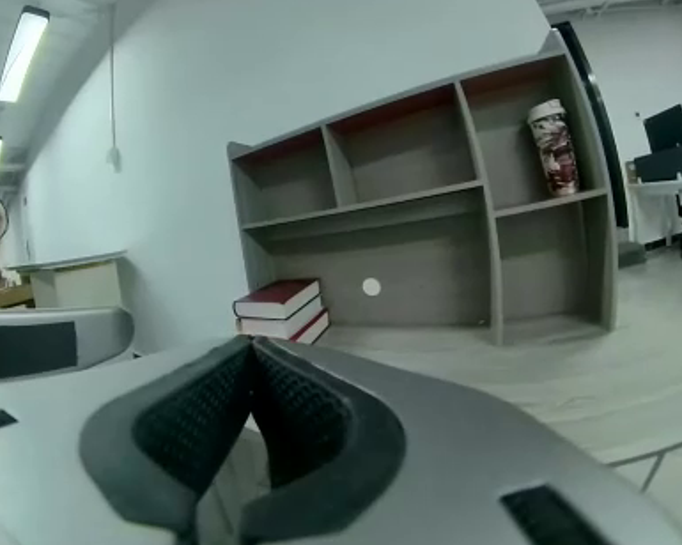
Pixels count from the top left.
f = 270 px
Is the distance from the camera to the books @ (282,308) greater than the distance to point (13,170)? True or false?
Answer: false
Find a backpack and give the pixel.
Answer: not in this picture
